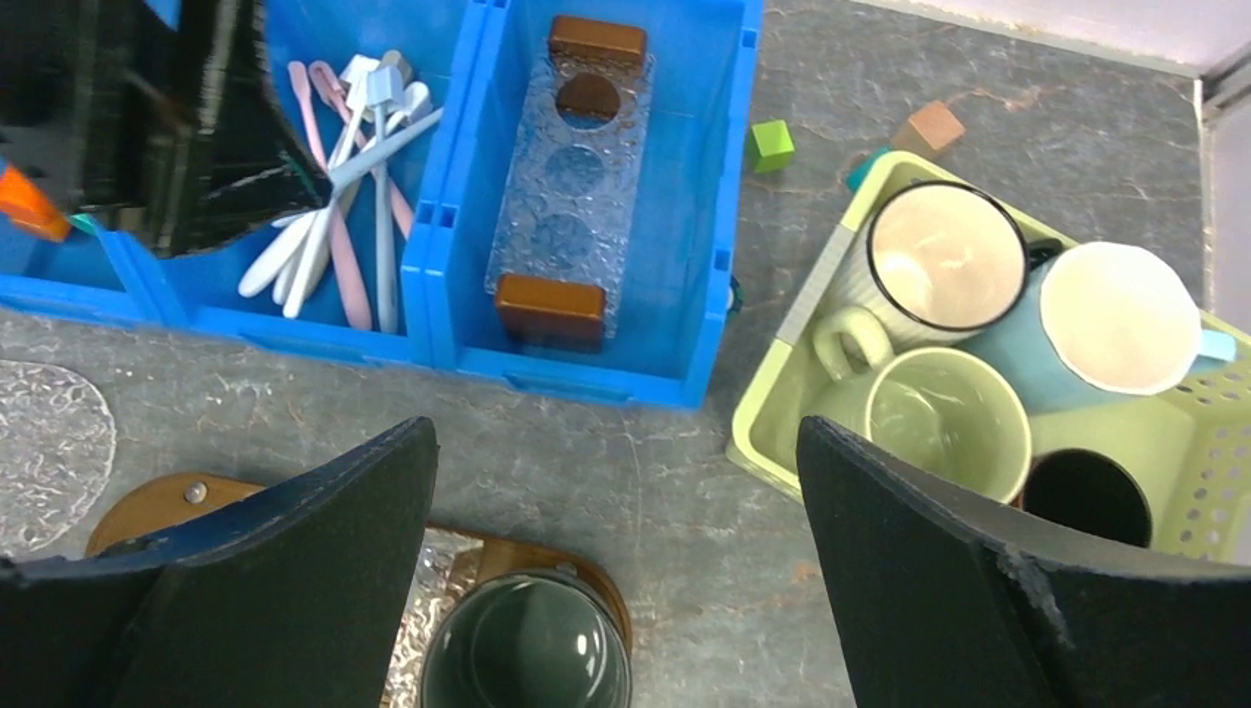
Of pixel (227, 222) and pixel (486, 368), pixel (227, 222) is higher.
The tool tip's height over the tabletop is 25.9 centimeters.
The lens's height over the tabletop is 40.8 centimeters.
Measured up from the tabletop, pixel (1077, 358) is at 11.3 centimeters.
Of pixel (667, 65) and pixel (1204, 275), pixel (1204, 275) is lower.
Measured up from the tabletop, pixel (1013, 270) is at 9.8 centimeters.
